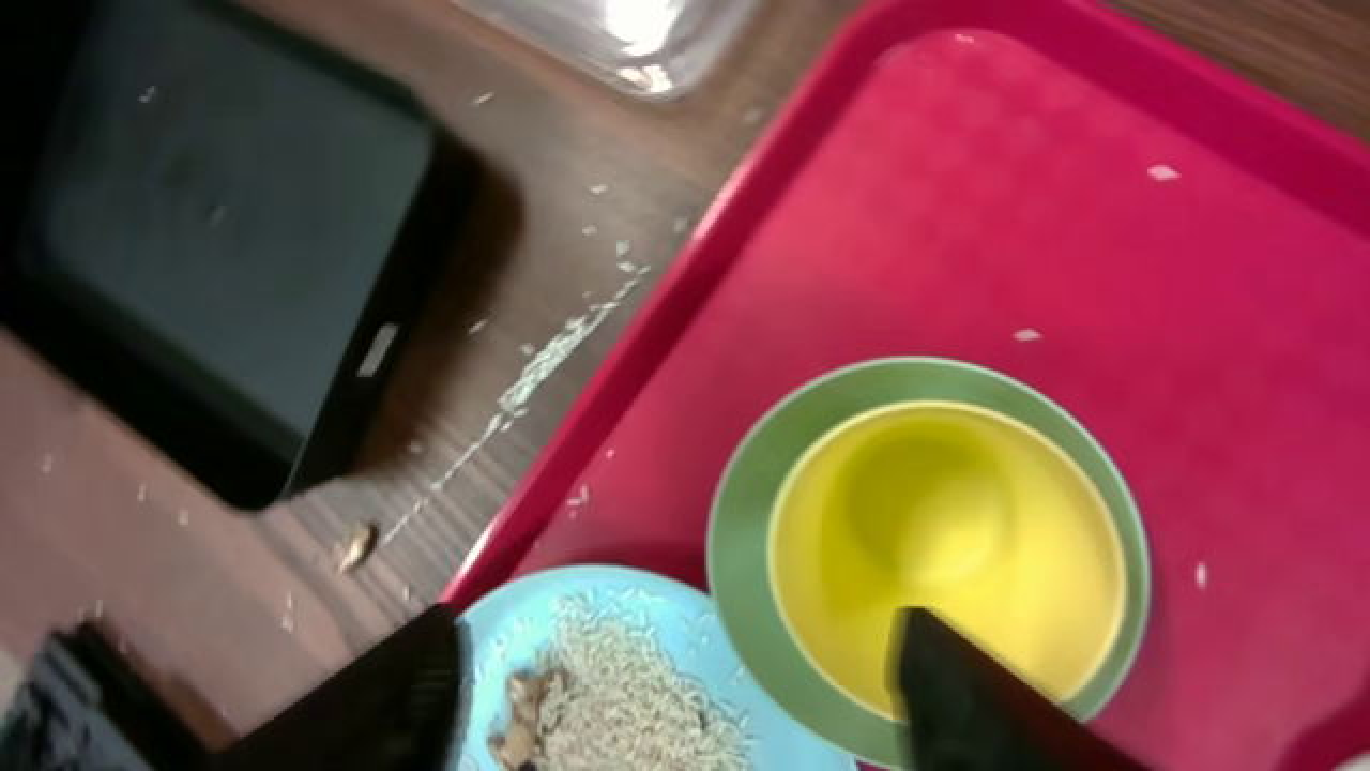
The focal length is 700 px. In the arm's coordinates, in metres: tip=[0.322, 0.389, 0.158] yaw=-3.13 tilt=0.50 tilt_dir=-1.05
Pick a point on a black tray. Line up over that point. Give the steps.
Black tray: at (240, 185)
Going straight down, the gripper lands at: (780, 502)
Offset right in the picture ≈ -0.263 m
Offset up in the picture ≈ 0.128 m
Picture right, in the arm's axes = (cos(yaw), sin(yaw)) = (cos(-3.13), sin(-3.13)) = (-1.000, -0.012)
Picture up, in the arm's axes = (-sin(yaw), cos(yaw)) = (0.012, -1.000)
Move = offset right · picture right + offset up · picture up = -0.263 · (-1.000, -0.012) + 0.128 · (0.012, -1.000) = (0.265, -0.125) m
Target = tip + move = (0.322, 0.389) + (0.265, -0.125) = (0.587, 0.264) m
Distance to move = √(0.265² + (-0.125)²) = 0.293 m
Lined up to begin with (within 0.02 m)? 0.293 ≥ 0.02, so no
